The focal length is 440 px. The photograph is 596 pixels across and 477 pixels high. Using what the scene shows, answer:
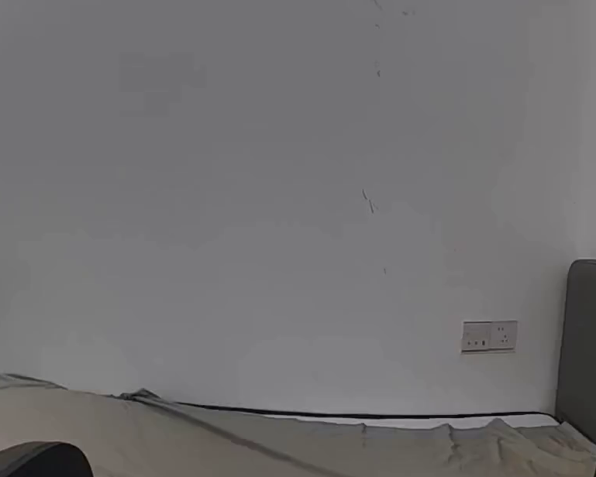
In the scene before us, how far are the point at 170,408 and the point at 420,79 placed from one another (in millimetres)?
1268

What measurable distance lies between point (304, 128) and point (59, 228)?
878mm

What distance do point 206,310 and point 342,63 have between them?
85.6 centimetres

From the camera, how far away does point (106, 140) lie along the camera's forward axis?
1.335m

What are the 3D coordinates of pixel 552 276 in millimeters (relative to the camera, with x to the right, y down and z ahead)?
(797, 121, 1225)

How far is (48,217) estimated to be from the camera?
1.362 meters

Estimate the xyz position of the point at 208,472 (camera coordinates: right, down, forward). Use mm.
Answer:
(-217, 536, 916)

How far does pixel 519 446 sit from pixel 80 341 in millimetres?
1398

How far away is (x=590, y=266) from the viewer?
3.500 ft

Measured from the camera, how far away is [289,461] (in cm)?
98.9

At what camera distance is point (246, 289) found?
131.3 centimetres

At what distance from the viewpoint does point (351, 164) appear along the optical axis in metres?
1.274

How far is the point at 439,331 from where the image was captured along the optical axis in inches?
49.86

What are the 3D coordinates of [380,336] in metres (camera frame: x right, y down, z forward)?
(0.243, 0.295, 1.283)

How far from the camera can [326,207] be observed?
50.56 inches

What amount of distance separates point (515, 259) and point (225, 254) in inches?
34.89

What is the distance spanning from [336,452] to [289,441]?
0.438ft

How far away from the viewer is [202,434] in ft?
3.648
